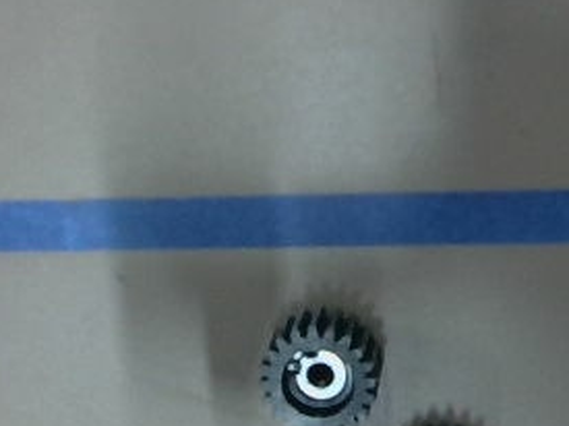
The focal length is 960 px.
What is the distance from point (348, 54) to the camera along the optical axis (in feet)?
0.551

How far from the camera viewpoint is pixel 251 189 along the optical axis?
17.7 cm

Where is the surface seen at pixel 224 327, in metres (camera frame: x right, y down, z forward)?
(-0.011, 0.022, 0.184)

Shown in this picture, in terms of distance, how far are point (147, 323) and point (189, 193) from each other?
2.7 cm

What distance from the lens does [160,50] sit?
17.3cm

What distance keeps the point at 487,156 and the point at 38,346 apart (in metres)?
0.094

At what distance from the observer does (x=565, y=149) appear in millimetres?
166

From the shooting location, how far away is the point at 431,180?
17.1 cm

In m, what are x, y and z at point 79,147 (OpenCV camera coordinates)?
(-0.038, -0.012, 0.180)

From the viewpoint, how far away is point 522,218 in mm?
170

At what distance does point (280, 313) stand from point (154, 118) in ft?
0.141

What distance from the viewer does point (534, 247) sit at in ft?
0.559

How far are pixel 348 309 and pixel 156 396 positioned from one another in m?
0.042

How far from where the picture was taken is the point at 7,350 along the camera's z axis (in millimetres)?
192

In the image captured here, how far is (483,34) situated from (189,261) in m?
0.068

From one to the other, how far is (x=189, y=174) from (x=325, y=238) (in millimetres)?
28

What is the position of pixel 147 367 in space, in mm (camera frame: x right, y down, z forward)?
(-26, 30, 188)

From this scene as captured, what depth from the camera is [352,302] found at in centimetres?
17.9
